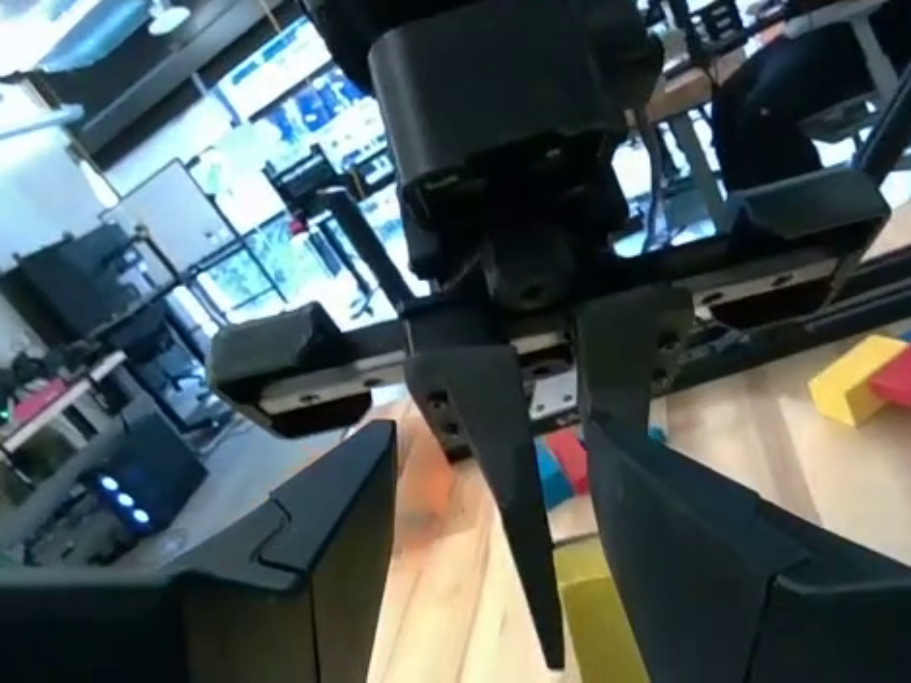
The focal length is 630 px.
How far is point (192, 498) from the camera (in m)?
3.693
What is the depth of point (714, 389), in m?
0.534
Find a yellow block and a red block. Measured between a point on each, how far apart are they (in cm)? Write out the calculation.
Yellow block: at (848, 403), depth ≈ 42.0 cm
Red block: at (908, 382), depth ≈ 39.9 cm
Gap across the image ≈ 3.0 cm
Depth gap = 42.0 − 39.9 = 2.1 cm
Distance = √(gap across the image² + depth gap²) = √(3.0² + 2.1²) = 3.7 cm
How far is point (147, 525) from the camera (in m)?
3.519
